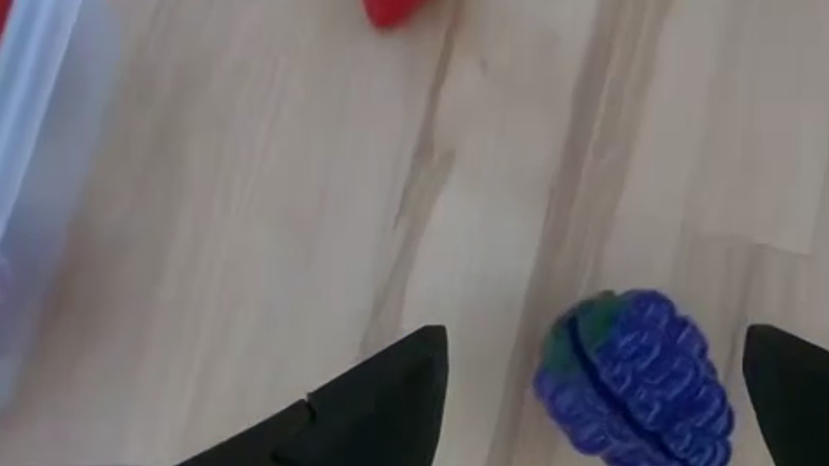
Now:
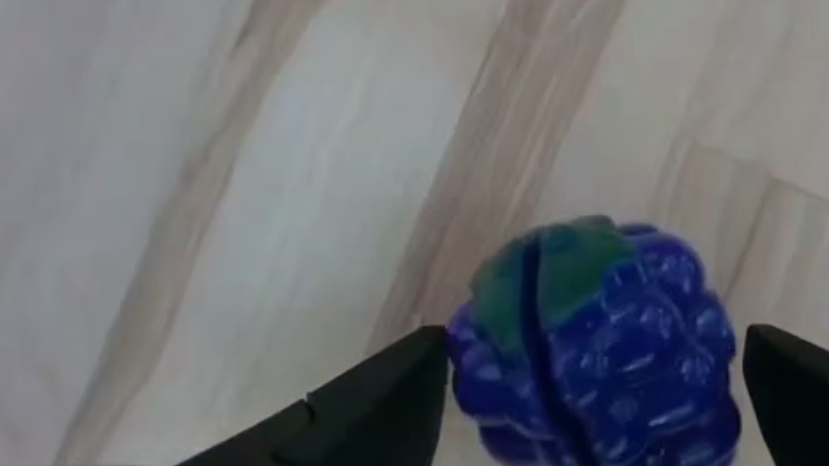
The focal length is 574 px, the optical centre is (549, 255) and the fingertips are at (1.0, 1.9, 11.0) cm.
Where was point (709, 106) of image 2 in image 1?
[701, 206]
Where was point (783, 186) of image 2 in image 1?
[763, 248]
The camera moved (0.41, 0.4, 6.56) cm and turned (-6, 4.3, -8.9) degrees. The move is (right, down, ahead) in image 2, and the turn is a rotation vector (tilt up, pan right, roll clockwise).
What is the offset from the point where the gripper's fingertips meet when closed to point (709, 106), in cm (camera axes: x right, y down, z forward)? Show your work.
Same point in image 1: (701, 206)
Lens distortion: small
With the camera's turn undone = (701, 206) rotated by (6, -4.3, 8.9) degrees = (668, 167)
Parallax in y = 167 - 106 = 61 px
Pixels from centre = 167 - 255 = -88 px
Depth = (focal length * move down - pixels from centre * move ahead) / parallax = (574 * 0.4 - (-88) * 6.56) / 61 = (229.6 - (-577.28)) / 61 = 806.88 / 61 = 13.2 cm
Right of the camera = (x - centre x) * depth / focal length = (709 - 549) * 13.2 / 574 = 3.7 cm
Down from the camera = (y - centre y) * depth / focal length = (106 - 255) * 13.2 / 574 = -3.4 cm
Offset = (right, down, depth) - fingertips = (3.7, -3.4, 13.2) - (1.0, 1.9, 11.0) = (2.7, -5.3, 2.2) cm
Would closing now pinch that exact spot? no
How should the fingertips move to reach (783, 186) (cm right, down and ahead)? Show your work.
Same point in image 1: (763, 248)
Lens distortion: small
With the camera's turn undone = (763, 248) rotated by (6, -4.3, 8.9) degrees = (719, 218)
Parallax in x = 719 - 783 = -64 px
Pixels from centre = 719 - 549 = 170 px
Depth = (focal length * move right - pixels from centre * move ahead) / parallax = (574 * 0.41 - 170 * 6.56) / (-64) = (235.34 - 1115.2) / (-64) = -879.86 / (-64) = 13.7 cm
Right of the camera = (x - centre x) * depth / focal length = (783 - 549) * 13.7 / 574 = 5.6 cm
Down from the camera = (y - centre y) * depth / focal length = (186 - 255) * 13.7 / 574 = -1.6 cm
Offset = (right, down, depth) - fingertips = (5.6, -1.6, 13.7) - (1.0, 1.9, 11.0) = (4.6, -3.5, 2.7) cm
Would closing now pinch that exact spot? no
